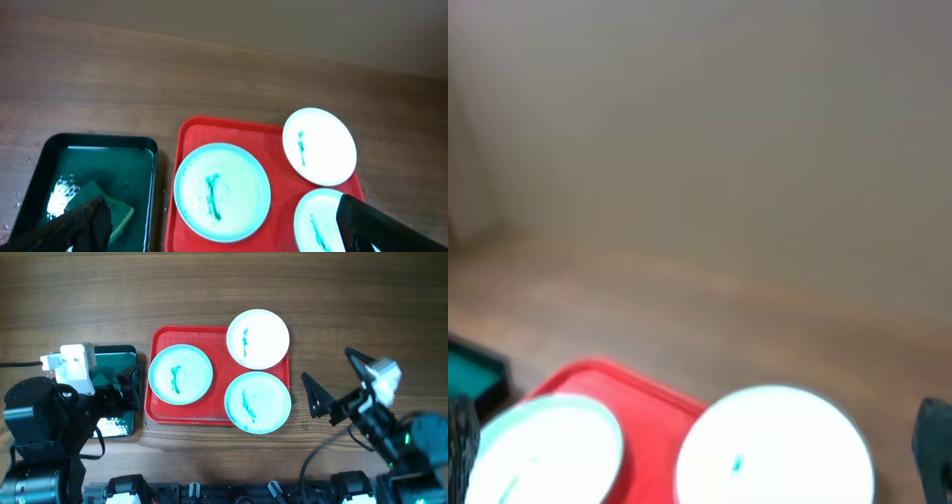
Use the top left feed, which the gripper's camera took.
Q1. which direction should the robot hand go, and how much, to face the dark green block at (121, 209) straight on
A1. Before approaching the dark green block at (121, 209), the arm must first move 16.7 cm to the left and 20.9 cm down.

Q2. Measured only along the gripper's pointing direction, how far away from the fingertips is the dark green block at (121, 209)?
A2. The forward offset of the dark green block at (121, 209) from the gripper's fingertips along the tool axis is 19.8 cm.

